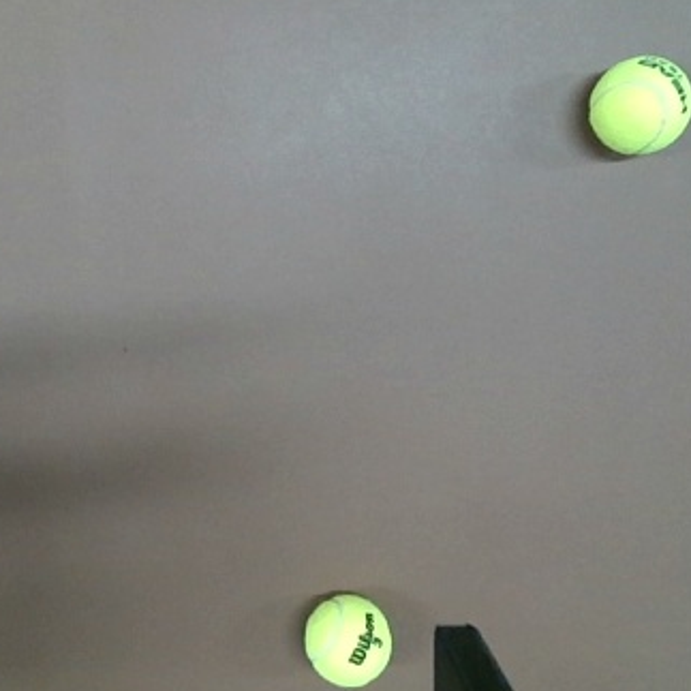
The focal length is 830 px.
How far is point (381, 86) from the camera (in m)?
0.61
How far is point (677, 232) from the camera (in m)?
0.62
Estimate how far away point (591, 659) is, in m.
0.69
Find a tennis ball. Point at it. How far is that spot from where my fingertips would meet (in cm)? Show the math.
Where the fingertips would meet: pixel (192, 640), depth ≈ 16.4 cm
Tennis ball: pixel (642, 95), depth ≈ 55.1 cm
Ahead = object depth - fingertip depth = 55.1 - 16.4 = 38.7 cm
Right of the fingertips ≈ 27.6 cm
Down from the fingertips ≈ -22.3 cm
Distance = sqrt(ahead^2 + right^2 + down^2) = sqrt(38.7^2 + 27.6^2 + (-22.3)^2) = 52.5 cm
